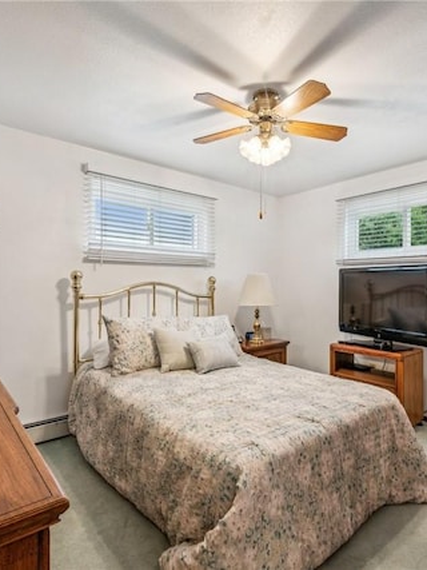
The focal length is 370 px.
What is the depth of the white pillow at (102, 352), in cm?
281.2
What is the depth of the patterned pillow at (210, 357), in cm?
275.6
